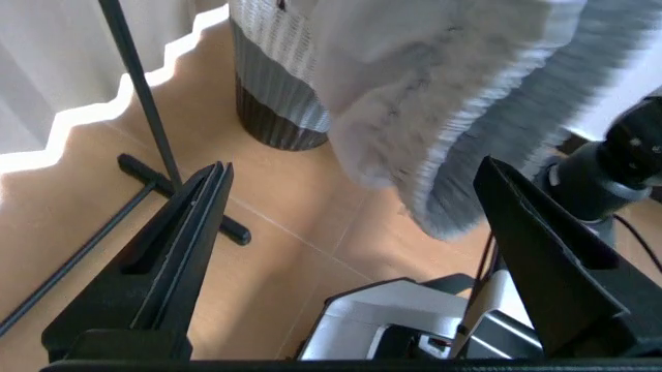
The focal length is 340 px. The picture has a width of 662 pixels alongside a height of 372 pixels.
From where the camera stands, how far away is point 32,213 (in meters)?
0.710

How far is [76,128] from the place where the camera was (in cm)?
82.2

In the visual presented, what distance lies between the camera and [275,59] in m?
0.663

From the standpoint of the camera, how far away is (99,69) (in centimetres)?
80.0

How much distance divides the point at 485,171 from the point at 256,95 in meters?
0.679

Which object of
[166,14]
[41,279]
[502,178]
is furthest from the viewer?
[166,14]

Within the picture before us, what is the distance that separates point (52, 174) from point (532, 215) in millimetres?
949

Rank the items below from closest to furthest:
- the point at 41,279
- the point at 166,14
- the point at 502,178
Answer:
the point at 502,178
the point at 41,279
the point at 166,14

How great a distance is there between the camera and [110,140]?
0.828 metres

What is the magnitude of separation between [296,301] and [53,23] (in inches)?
30.14

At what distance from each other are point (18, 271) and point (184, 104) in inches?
20.89

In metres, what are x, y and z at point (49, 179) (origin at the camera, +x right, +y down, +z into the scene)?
(-0.637, -0.022, 0.751)

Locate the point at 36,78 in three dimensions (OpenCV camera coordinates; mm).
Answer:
(-607, -232, 685)

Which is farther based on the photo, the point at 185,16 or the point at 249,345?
the point at 185,16

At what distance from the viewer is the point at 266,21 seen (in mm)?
617

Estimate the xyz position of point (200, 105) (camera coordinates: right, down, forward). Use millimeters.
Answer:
(-363, -235, 941)

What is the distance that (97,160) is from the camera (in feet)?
2.614

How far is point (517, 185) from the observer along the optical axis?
0.171m

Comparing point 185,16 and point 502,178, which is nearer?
point 502,178

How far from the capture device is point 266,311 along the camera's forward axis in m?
0.738

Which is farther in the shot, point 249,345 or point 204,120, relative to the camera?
point 204,120

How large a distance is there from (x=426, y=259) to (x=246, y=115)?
607mm

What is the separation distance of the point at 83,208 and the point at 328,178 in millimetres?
592
